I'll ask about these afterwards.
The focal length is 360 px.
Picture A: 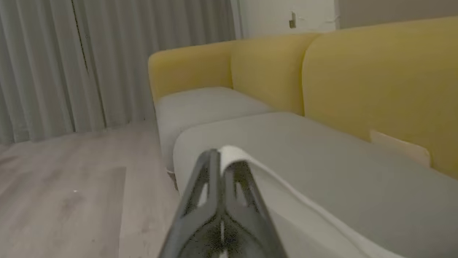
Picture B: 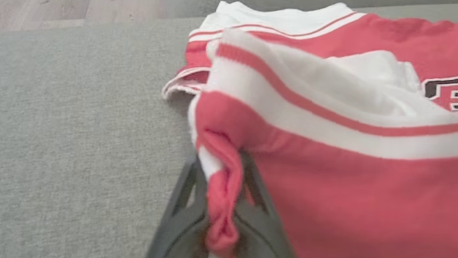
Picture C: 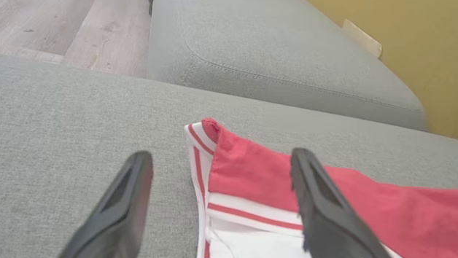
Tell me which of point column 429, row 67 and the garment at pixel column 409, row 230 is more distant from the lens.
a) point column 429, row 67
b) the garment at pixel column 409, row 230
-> a
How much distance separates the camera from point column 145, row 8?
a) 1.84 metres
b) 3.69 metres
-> a
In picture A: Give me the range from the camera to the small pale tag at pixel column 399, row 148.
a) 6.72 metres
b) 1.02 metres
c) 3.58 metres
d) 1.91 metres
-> b
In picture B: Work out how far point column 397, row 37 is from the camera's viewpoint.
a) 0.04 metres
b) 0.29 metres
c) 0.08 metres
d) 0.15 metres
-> b
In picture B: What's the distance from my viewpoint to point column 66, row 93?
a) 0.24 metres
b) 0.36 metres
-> a
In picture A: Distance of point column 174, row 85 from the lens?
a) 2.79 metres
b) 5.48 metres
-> a
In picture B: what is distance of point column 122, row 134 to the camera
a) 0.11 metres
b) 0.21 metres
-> b
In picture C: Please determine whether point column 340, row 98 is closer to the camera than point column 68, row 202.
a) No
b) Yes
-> a
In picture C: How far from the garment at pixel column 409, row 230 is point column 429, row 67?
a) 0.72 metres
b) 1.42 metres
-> a
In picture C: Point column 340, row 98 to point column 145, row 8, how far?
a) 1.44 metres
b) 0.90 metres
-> a
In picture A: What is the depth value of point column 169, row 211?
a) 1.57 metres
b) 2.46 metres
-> a
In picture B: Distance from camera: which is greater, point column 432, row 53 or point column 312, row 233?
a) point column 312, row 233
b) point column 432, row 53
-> b
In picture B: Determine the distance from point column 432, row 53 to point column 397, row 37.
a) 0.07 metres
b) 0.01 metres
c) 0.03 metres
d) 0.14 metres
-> c
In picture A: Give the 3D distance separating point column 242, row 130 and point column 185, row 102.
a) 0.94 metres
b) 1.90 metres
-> a
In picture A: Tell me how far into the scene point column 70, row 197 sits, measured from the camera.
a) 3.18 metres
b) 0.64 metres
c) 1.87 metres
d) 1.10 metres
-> c
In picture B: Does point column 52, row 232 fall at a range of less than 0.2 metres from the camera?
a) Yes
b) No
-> a
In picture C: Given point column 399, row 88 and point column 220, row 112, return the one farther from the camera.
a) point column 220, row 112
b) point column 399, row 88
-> b
